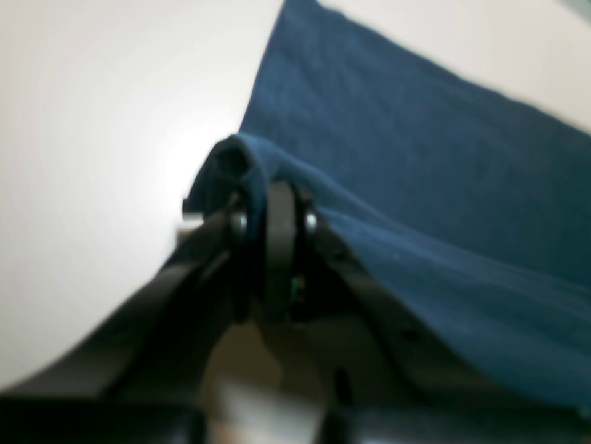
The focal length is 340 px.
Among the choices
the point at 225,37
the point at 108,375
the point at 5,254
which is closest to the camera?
the point at 108,375

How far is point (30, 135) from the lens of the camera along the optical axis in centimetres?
19.0

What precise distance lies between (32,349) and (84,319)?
0.027 metres

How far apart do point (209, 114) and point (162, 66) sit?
0.165 feet

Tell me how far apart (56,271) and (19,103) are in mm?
113

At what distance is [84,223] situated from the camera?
18.4cm

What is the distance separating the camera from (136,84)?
8.80 inches

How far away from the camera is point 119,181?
0.198 meters

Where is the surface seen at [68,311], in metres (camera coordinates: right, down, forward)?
(-0.121, 0.048, 0.166)

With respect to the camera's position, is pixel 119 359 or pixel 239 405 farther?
pixel 239 405

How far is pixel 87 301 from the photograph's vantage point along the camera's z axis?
0.171 meters

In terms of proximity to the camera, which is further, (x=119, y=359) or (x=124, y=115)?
(x=124, y=115)

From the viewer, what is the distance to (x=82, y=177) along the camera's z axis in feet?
0.628

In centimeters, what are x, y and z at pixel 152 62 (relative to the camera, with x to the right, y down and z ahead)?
(-10.3, -11.5, 23.3)

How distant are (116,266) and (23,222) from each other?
5.7cm

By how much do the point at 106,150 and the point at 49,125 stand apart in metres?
0.038

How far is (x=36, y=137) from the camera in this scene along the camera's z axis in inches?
7.49

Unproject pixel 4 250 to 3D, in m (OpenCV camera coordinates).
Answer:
(-0.157, 0.015, 0.166)

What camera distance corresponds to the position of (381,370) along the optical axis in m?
0.062

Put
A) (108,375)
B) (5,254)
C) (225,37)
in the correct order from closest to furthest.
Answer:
(108,375) < (5,254) < (225,37)

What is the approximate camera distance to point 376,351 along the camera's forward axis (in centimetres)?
6.5

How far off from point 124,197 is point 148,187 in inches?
0.61

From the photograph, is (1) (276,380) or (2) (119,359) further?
(1) (276,380)
